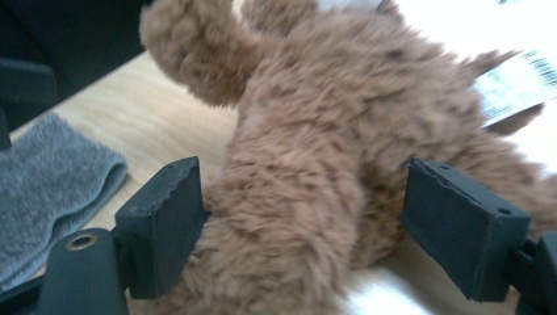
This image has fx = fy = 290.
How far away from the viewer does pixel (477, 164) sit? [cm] Roughly 13.4cm
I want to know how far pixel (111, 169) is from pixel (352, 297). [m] Roughly 0.226m
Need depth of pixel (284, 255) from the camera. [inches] Roughly 4.4in
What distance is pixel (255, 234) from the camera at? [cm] Roughly 11.5cm
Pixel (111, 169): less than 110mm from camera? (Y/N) N
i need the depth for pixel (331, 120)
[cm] Roughly 13.6cm
